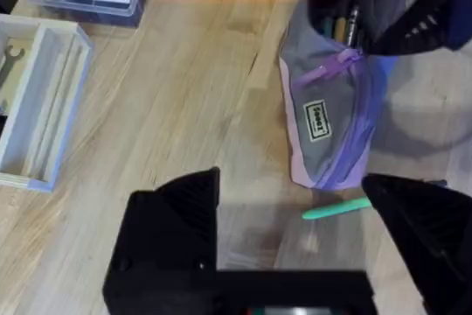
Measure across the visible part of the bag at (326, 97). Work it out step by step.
Physical size ≈ 13.4 cm
Edge pixels: (303, 185), (341, 43)
Size in the image = √((341 − 303)² + (185 − 43)²) = 147 px
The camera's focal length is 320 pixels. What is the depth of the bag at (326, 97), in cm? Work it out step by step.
Distance = focal length × physical size / size in the image = 320 × 13.4 / 147 = 29.2 cm
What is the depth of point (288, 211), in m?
0.328
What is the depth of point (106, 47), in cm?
38.7
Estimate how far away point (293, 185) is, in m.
0.334
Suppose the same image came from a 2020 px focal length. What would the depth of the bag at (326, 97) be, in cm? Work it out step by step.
Distance = focal length × physical size / size in the image = 2020 × 13.4 / 147 = 184.1 cm
